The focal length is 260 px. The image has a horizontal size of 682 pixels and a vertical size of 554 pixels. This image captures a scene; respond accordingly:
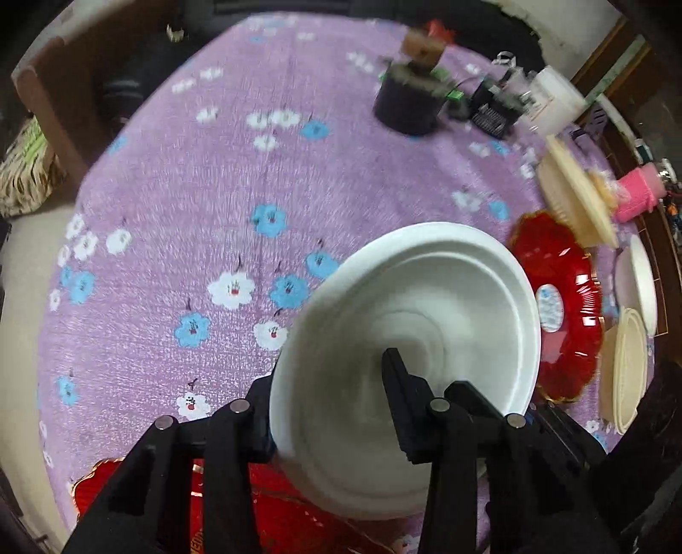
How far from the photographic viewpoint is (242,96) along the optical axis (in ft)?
0.601

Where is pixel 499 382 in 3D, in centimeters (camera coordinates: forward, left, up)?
(11.4, -8.5, -5.1)

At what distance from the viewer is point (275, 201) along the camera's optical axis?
161 millimetres

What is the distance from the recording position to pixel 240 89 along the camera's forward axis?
7.32 inches

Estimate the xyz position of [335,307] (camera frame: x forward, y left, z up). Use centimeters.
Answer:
(8.2, 0.1, -0.6)

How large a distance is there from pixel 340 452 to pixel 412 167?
0.651 feet

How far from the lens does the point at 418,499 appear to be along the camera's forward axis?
0.083 m

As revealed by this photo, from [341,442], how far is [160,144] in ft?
0.793

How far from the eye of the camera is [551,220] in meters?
0.171

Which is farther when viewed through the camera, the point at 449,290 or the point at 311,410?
the point at 449,290

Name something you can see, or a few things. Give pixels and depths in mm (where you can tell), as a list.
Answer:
- gold characters (197, 541)
- white bowl (426, 323): 128 mm
- purple flowered tablecloth (170, 191): 147 mm

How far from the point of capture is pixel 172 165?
0.498 feet

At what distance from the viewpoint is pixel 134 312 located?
0.124 m

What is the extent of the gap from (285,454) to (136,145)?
0.248 meters

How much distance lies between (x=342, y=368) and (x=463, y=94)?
0.990 ft

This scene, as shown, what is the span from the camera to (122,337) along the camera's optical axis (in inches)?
4.65

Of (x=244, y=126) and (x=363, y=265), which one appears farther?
(x=244, y=126)

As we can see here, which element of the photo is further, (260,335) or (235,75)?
(235,75)
